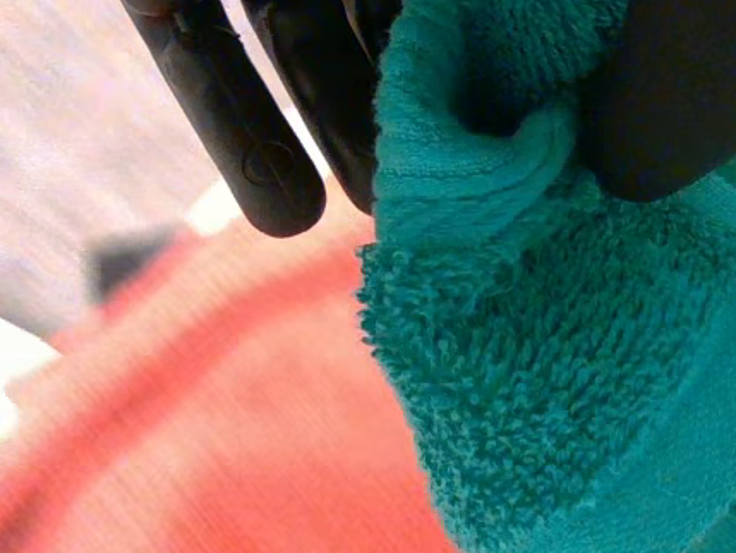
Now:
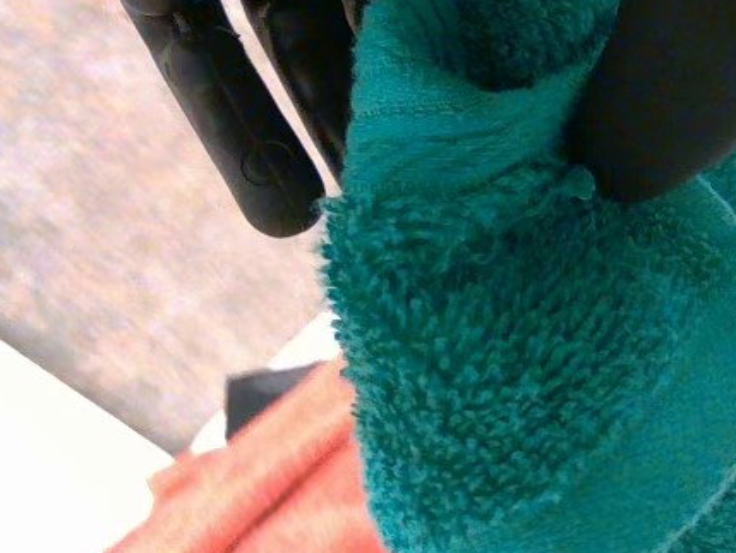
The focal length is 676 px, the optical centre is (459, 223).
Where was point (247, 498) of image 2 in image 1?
[72, 412]
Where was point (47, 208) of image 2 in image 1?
out of view
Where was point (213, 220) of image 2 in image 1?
[79, 52]
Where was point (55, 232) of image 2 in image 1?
out of view
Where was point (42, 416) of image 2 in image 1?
out of view
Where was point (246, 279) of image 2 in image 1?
[133, 130]
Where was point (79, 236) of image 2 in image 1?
out of view
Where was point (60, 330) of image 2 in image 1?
out of view
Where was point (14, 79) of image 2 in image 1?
out of view
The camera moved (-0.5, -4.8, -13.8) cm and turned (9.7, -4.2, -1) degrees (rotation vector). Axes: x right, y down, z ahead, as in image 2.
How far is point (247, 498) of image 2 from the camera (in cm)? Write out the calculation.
Same point in image 1: (72, 412)
Lens distortion: small
With the camera's turn undone = (72, 412) rotated by (-9.7, 4.2, 1) degrees = (109, 526)
Parallax in x = 109 − 247 = -138 px
Pixels from centre = 109 − 459 = -350 px
Depth = (focal length × move right − pixels from centre × move ahead) / parallax = (676 × (-0.5) − (-350) × (-13.8)) / (-138) = (-338 − 4830) / (-138) = -5168 / (-138) = 37.4 cm
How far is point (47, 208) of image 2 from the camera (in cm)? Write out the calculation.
Same point in image 1: out of view, so can't triangulate
Depth by eye ≈ 67.8 cm
